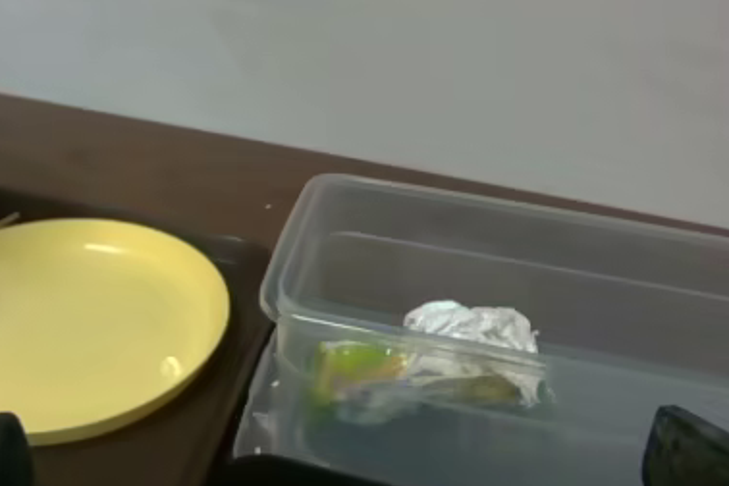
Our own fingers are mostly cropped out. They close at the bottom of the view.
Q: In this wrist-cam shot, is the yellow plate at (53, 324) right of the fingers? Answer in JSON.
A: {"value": false}
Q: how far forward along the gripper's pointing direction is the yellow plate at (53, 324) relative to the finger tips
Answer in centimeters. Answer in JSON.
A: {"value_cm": 23.3}
